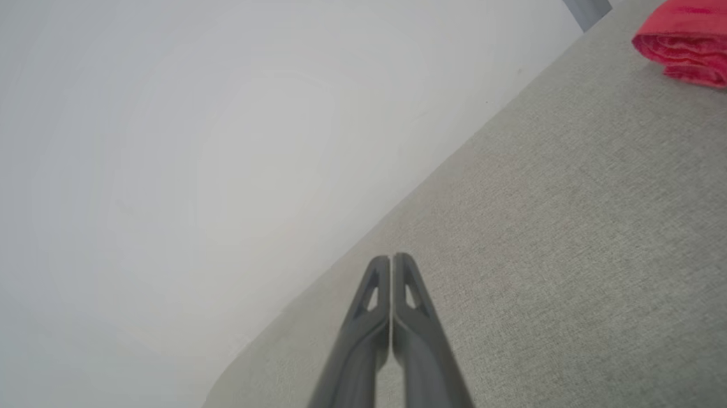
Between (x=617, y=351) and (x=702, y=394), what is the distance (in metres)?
0.04

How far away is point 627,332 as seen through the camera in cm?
15.4

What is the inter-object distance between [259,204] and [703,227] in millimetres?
535

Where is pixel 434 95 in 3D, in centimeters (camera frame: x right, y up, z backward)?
(11.2, 17.1, -53.3)

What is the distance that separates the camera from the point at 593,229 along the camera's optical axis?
19.8cm

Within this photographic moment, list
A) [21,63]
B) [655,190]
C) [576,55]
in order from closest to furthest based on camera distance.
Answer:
[655,190], [576,55], [21,63]

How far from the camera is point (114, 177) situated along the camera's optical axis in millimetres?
539

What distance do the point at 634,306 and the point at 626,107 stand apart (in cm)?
15.5

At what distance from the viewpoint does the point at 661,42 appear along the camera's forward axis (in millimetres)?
204

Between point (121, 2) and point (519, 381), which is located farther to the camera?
point (121, 2)

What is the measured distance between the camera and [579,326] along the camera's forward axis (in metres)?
0.17

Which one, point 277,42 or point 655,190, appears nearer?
point 655,190

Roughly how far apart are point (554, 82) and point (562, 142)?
10.7cm

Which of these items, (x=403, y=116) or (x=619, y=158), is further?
(x=403, y=116)

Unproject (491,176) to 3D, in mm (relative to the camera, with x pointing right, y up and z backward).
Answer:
(121, 26, -319)

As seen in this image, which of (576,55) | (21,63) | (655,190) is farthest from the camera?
(21,63)

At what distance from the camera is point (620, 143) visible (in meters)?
0.22

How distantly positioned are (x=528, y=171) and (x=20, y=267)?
774 mm

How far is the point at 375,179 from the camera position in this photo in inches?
22.39

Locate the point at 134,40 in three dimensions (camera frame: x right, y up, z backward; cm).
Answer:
(-30.4, 21.8, -46.6)

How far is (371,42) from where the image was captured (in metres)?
0.50

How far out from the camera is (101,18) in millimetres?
449
